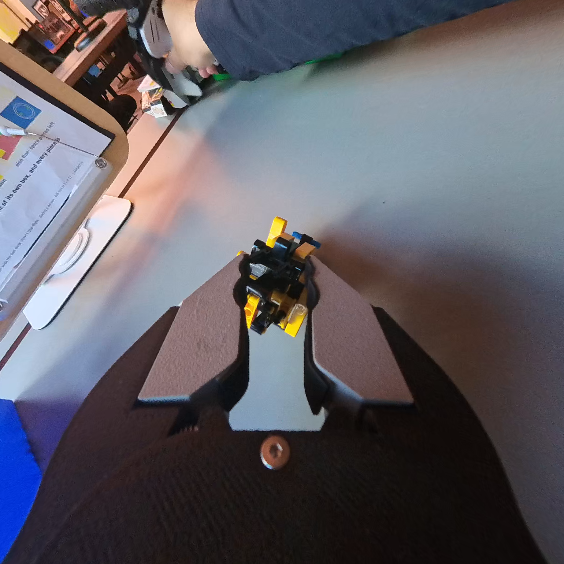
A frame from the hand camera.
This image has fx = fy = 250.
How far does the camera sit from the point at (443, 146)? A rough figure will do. I'd estimate 20 cm.
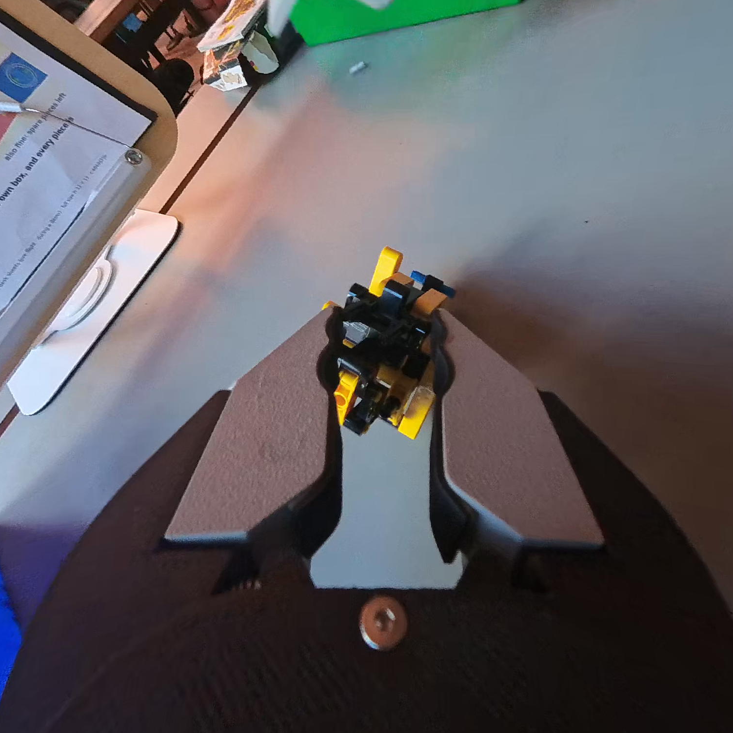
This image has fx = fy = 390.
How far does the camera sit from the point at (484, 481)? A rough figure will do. I'd estimate 7 cm.
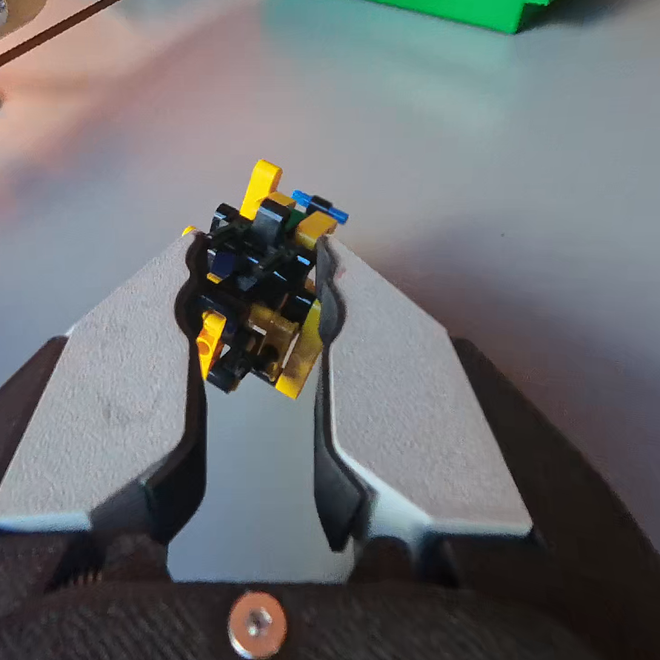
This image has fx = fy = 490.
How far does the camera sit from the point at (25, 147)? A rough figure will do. I'd estimate 30 cm.
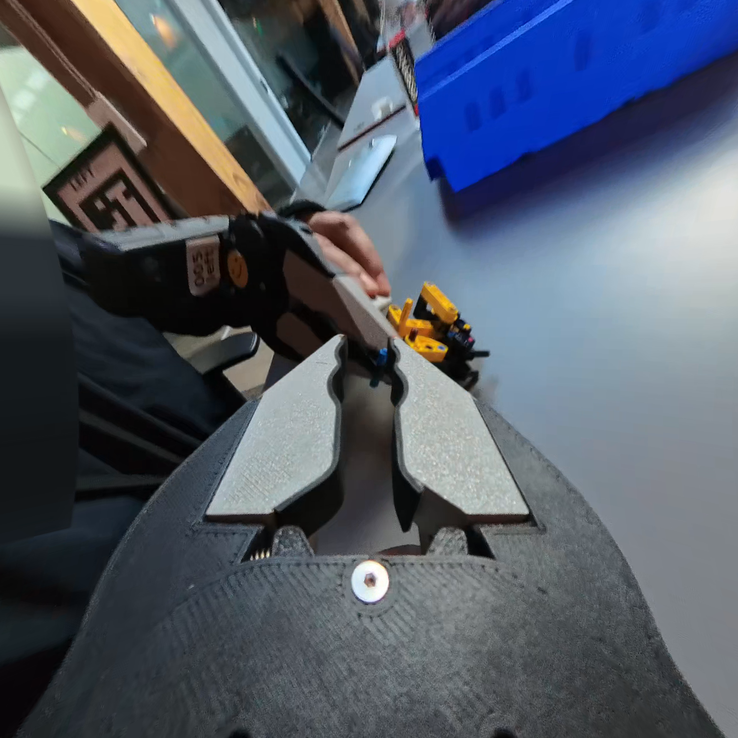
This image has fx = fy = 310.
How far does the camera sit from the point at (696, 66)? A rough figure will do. I'd estimate 27 cm.
